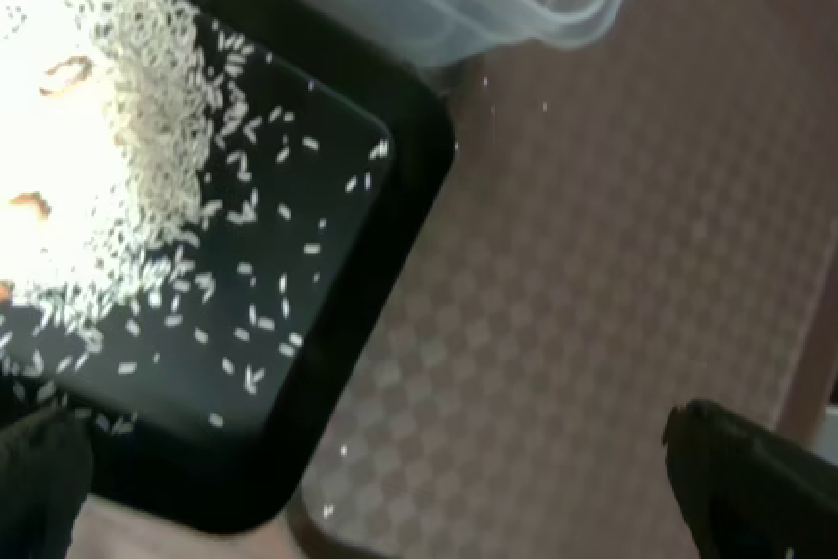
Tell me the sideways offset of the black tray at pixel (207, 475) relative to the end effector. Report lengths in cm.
6.7 centimeters to the left
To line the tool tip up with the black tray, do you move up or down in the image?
down
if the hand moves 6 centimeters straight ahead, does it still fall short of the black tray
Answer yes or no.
yes
